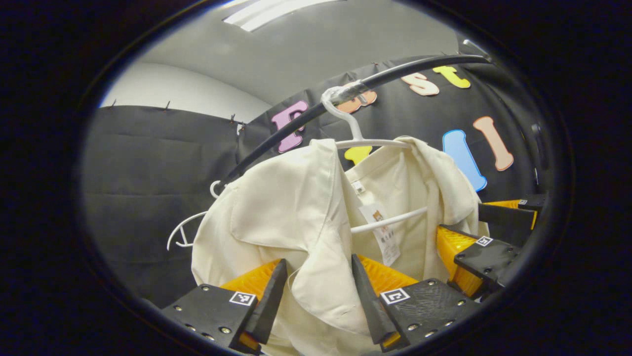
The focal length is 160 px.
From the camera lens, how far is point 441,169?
14.6 cm

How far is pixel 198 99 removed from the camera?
3.824ft

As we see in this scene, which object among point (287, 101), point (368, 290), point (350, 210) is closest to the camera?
point (368, 290)

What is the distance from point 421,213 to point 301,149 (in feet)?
0.54

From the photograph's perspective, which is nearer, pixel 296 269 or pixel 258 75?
pixel 296 269

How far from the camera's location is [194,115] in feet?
2.81

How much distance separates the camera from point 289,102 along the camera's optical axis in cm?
100.4

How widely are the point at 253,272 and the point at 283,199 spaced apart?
0.08 meters

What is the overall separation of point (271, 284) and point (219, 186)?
458 millimetres

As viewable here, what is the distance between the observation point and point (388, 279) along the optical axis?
8.1 centimetres

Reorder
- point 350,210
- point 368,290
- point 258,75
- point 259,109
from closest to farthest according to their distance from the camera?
point 368,290, point 350,210, point 258,75, point 259,109

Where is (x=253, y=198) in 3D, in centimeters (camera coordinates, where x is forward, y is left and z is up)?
(13.8, 5.9, -1.9)

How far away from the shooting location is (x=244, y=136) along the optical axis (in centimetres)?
113.4

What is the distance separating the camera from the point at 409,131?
0.53 m

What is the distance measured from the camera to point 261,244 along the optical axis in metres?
0.12

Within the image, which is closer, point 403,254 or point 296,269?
point 296,269

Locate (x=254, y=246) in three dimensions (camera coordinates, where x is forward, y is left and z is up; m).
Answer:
(0.124, 0.056, -0.067)

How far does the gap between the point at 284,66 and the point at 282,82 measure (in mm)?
348

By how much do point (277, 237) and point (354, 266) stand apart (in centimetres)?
7.3

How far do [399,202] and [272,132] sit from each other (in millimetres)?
1014

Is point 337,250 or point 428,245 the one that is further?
point 428,245

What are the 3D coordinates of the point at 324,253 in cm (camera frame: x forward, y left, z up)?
(10.7, -0.6, -6.2)

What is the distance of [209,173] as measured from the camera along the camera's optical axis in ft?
2.80
